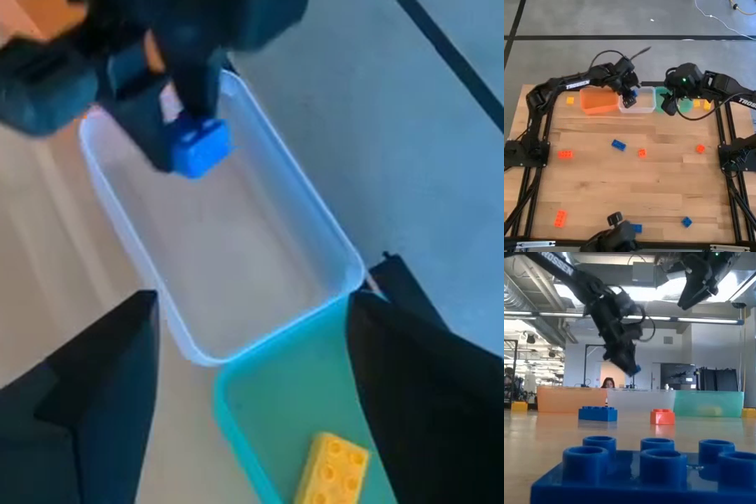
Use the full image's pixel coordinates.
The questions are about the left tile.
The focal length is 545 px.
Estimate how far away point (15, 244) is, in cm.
39.2
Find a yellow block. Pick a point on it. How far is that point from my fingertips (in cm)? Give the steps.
Where the fingertips would meet: at (246, 324), depth ≈ 10.9 cm
Yellow block: at (332, 481), depth ≈ 34.0 cm
Ahead = object depth − fingertip depth = 34.0 − 10.9 = 23.1 cm
Right of the fingertips ≈ 7.7 cm
Down from the fingertips ≈ 13.8 cm
Straight-line distance = √(ahead² + right² + down²) = √(23.1² + 7.7² + 13.8²) = 28.0 cm
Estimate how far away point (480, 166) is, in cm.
152.0
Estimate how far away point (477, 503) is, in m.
0.07
